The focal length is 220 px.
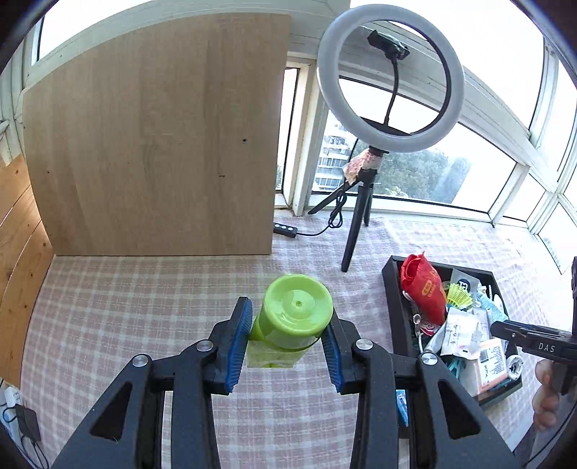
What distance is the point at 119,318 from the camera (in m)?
0.260

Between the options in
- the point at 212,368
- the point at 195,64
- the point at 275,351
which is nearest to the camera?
the point at 212,368

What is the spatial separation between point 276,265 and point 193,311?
15.7 centimetres

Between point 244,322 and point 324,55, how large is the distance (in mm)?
276

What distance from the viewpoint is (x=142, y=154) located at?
0.791ft

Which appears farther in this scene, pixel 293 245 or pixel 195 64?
pixel 293 245

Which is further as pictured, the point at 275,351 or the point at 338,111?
the point at 338,111

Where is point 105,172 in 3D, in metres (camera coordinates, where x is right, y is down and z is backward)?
(-0.261, -0.102, -0.229)

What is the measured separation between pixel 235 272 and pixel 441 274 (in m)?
0.375

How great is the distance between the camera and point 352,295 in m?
0.347

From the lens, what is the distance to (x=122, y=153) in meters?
0.225

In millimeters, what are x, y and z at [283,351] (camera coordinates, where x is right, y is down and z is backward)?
(-1, 54, -100)

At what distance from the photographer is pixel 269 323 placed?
0.291 feet

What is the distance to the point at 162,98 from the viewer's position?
0.654 feet

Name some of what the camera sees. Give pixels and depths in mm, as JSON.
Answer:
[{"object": "lime-green tube", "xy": [292, 318], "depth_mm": 89}, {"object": "black tripod", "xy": [361, 216], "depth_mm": 325}, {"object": "black tray", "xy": [393, 303], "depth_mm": 310}, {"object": "wooden board", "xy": [155, 151], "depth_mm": 247}]

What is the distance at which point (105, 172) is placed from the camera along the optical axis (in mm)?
229

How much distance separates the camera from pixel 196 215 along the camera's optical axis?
1.053 feet

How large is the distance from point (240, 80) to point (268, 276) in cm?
28.9
